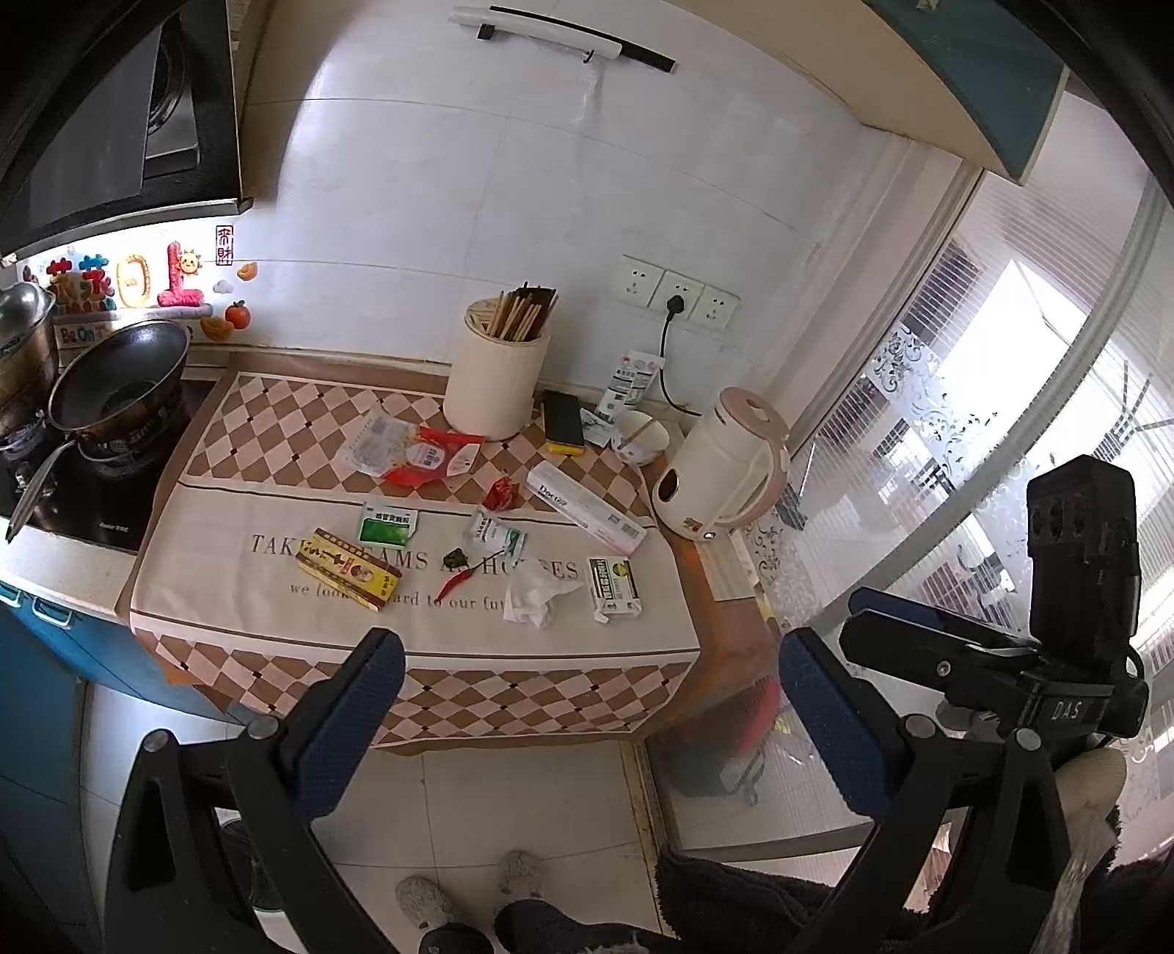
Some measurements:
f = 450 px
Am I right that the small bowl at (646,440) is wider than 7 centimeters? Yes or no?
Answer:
Yes.
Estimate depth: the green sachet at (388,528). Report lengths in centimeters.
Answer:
About 56 centimeters.
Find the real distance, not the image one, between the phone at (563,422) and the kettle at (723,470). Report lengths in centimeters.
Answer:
About 31 centimeters.
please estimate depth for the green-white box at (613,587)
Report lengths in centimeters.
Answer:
About 62 centimeters.
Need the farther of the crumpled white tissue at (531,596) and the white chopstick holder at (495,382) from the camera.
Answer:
The white chopstick holder.
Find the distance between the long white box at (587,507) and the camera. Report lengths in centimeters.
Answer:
About 68 centimeters.
